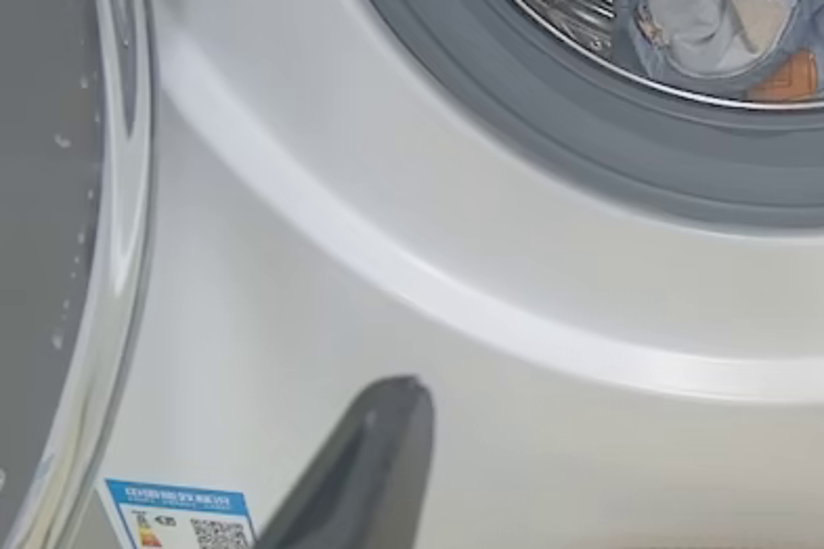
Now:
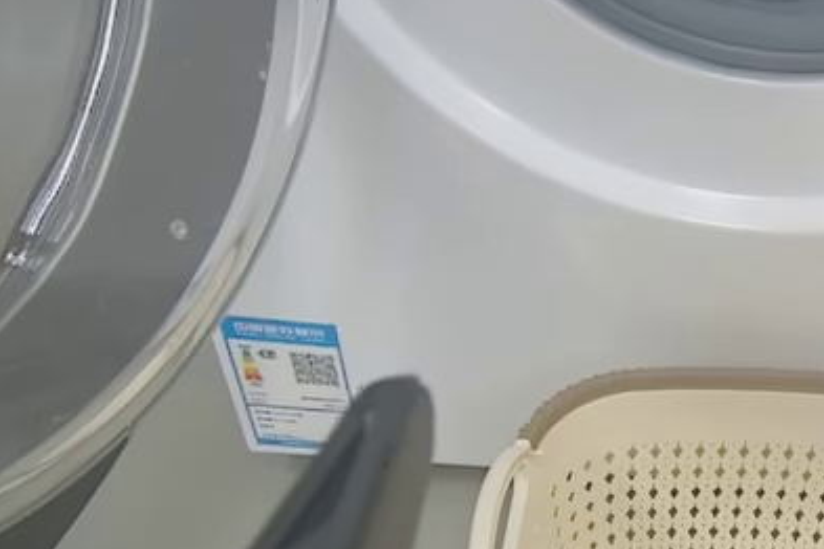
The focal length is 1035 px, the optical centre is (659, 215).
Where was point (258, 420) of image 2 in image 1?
out of view
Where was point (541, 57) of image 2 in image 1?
[480, 205]
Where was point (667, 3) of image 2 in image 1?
[629, 146]
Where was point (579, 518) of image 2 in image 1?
out of view
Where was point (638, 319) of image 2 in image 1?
[594, 490]
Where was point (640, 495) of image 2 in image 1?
out of view
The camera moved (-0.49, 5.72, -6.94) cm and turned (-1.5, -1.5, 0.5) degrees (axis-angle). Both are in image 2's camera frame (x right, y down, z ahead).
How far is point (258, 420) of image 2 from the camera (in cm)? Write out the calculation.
Match in image 1: out of view, so can't triangulate
Depth: about 61.0 cm
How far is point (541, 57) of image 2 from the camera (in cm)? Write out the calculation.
Match in image 1: (480, 205)
Lens distortion: small
Without the rotation = (480, 205) rotated by (1.5, 1.5, -0.5) degrees = (507, 179)
Parallax in y = 179 - 57 = 122 px
Pixels from centre = 179 - 215 = -36 px
Depth = (focal length * move down - pixels from centre * move ahead) / parallax = (1035 * 5.72 - (-36) * (-6.94)) / 122 = (5920.2 - 249.84) / 122 = 5670.36 / 122 = 46.5 cm
